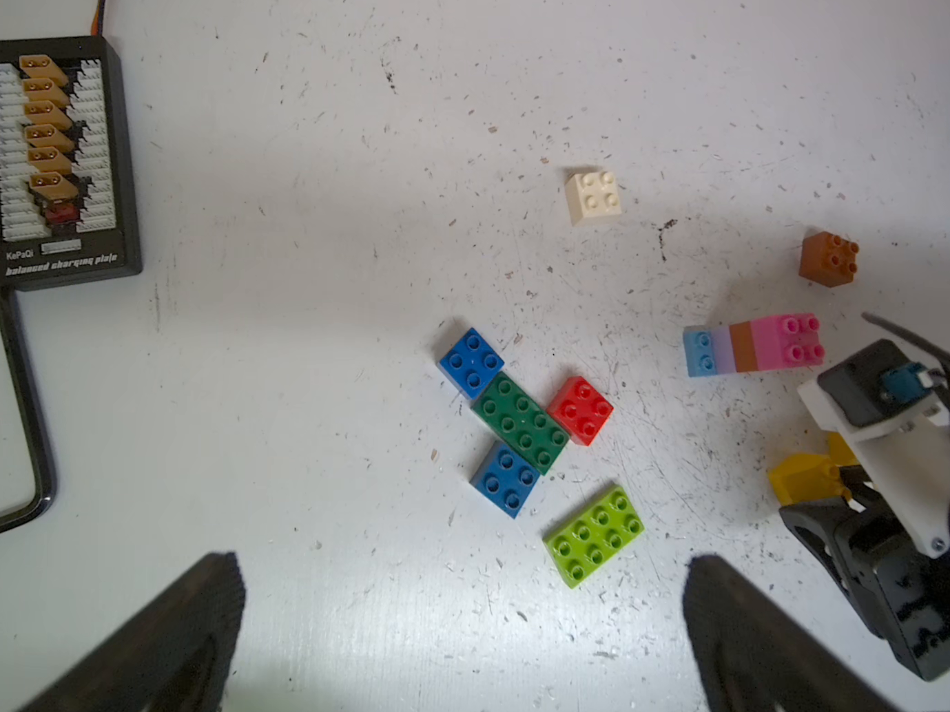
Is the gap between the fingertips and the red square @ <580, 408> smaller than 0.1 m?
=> no
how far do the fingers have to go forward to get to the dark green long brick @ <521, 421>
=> 18.1 cm.
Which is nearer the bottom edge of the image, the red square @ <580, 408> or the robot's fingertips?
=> The robot's fingertips are nearer the bottom of the image than the red square @ <580, 408>.
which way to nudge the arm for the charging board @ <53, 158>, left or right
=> Left, judging by the image.
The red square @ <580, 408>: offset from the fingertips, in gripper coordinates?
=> Measured from the fingertips in gripper coordinates, the red square @ <580, 408> lies 7.8 cm to the right, 10.0 cm down and 18.5 cm forward.
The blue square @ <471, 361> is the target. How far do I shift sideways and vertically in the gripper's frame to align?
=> Aligning the claw with the blue square @ <471, 361> in the gripper's own frame takes 0.5 cm to the right and 6.9 cm down.
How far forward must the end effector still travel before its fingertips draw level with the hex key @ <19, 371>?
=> About 16.0 cm, forward only.
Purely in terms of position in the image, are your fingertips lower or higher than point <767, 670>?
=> The fingertips are higher in the image.
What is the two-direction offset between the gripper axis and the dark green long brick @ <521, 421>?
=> Shift 3.8 cm to the right and 10.6 cm down.
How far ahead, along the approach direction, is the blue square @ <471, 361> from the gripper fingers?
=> Estimated 19.1 cm.
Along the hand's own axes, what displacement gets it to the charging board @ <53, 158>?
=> The TCP reaches the charging board @ <53, 158> after a tool-frame translation of 24.0 cm to the left, 4.5 cm up and 21.8 cm forward.
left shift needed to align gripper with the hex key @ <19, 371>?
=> yes
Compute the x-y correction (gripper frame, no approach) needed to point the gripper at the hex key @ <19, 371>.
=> In the end effector's frame, pointing the fingers straight at the hex key @ <19, 371> calls for a shift of 25.4 cm to the left and 5.6 cm down.
